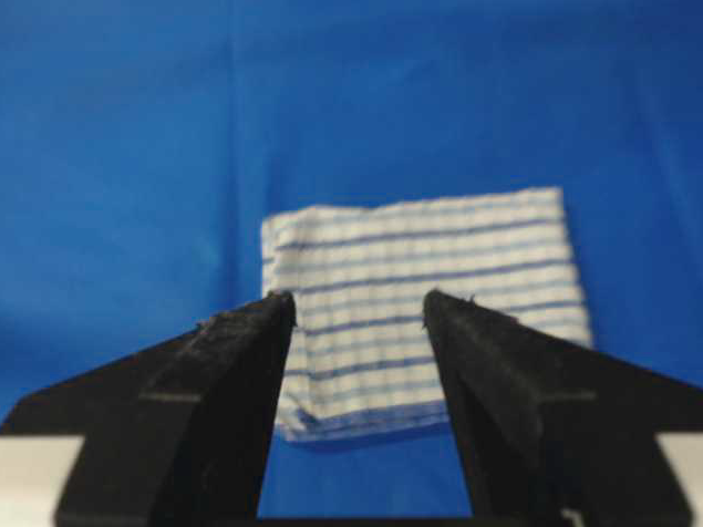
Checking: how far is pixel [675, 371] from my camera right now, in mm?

The camera is 394 mm from pixel [675, 371].

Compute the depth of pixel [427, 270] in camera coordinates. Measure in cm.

About 42.7 cm from the camera.

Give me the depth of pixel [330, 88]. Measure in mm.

Approximately 518 mm.

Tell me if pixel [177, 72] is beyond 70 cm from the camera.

No

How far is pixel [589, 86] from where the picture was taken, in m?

Around 0.504 m.

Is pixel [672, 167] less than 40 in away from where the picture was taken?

Yes

